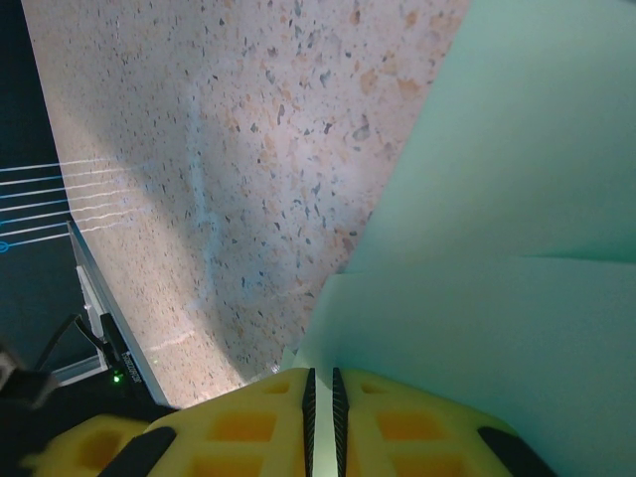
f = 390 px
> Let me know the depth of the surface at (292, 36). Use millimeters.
83 millimeters
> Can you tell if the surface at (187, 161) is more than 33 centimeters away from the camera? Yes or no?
no
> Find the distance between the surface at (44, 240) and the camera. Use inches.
22.8 inches
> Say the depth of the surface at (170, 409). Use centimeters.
12.0 centimeters
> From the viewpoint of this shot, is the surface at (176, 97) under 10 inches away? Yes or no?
yes
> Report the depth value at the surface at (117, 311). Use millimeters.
417 millimeters
